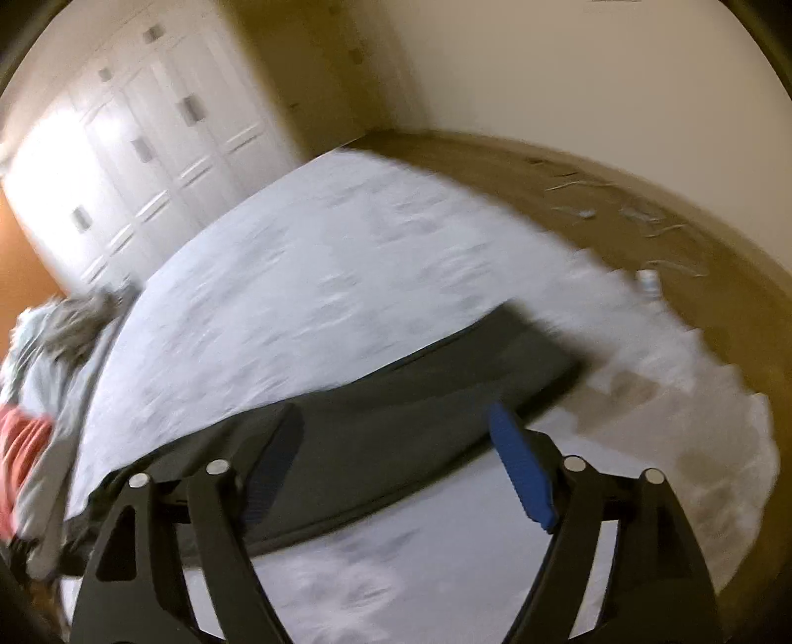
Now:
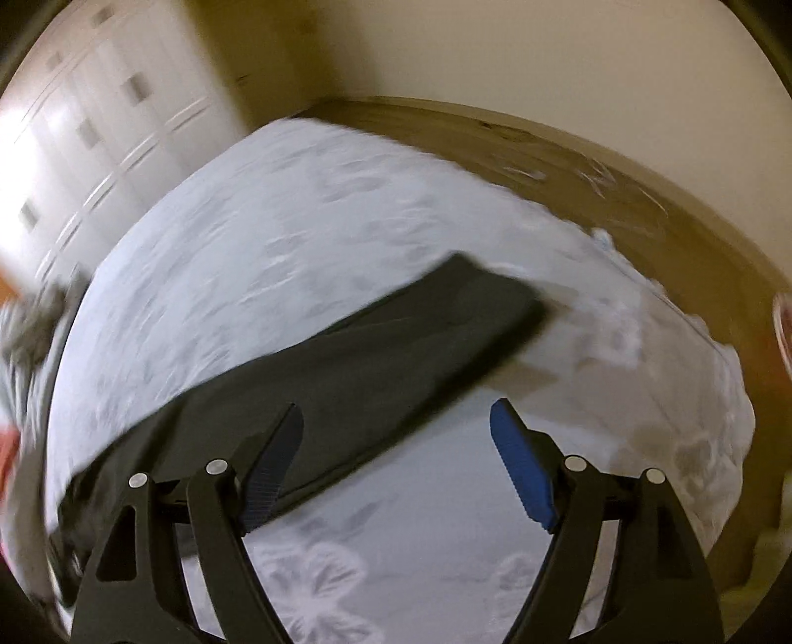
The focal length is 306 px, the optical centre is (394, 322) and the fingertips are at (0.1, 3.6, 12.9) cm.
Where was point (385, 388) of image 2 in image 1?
[430, 428]
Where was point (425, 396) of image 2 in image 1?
[467, 438]
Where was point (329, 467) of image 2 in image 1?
[373, 496]
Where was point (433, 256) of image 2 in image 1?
[484, 306]
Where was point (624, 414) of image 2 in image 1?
[651, 461]
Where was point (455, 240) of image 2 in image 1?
[505, 290]
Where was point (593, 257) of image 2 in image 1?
[635, 309]
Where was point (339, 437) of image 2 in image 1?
[384, 470]
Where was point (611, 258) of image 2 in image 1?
[652, 309]
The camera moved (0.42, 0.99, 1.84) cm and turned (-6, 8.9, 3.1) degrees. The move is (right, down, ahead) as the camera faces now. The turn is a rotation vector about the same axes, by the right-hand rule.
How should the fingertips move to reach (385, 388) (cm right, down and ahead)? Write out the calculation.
Match in image 1: (430, 428)
Lens distortion: small
Corrected for the turn = (430, 428) rotated by (6, -8.9, -3.1) degrees = (387, 392)
Parallax in y = 392 - 388 = 4 px, too small to triangulate
Depth ≈ 20.1 cm
Right of the camera = (x - centre x) · depth / focal length = (385 - 394) · 20.1 / 306 = -0.6 cm
Down from the camera = (y - centre y) · depth / focal length = (388 - 322) · 20.1 / 306 = 4.3 cm
Offset = (right, down, depth) - fingertips = (-0.6, 4.3, 20.1) - (0.1, 3.6, 12.9) = (-0.7, 0.7, 7.2) cm
Between the fingers? no
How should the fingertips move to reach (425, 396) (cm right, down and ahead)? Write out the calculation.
Match in image 1: (467, 438)
Lens distortion: small
Corrected for the turn = (467, 438) rotated by (6, -8.9, -3.1) degrees = (422, 398)
Parallax in x = 422 - 425 = -3 px, too small to triangulate
Depth ≈ 19.0 cm
Right of the camera = (x - centre x) · depth / focal length = (425 - 394) · 19.0 / 306 = 1.9 cm
Down from the camera = (y - centre y) · depth / focal length = (396 - 322) · 19.0 / 306 = 4.6 cm
Offset = (right, down, depth) - fingertips = (1.9, 4.6, 19.0) - (0.1, 3.6, 12.9) = (1.8, 1.0, 6.1) cm
Between the fingers? no
